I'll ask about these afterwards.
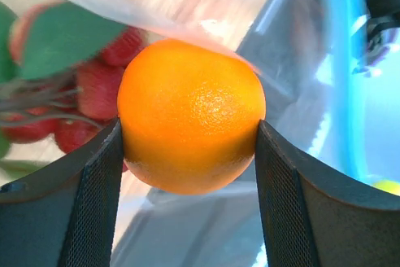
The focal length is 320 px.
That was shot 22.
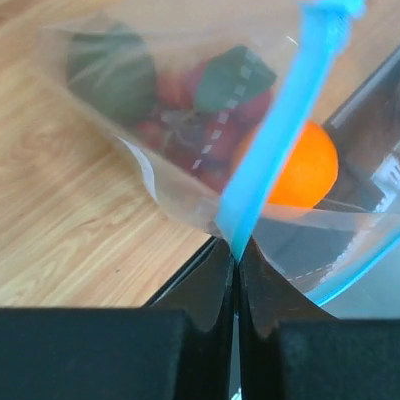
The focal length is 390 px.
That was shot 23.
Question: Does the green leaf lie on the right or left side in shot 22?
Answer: Left

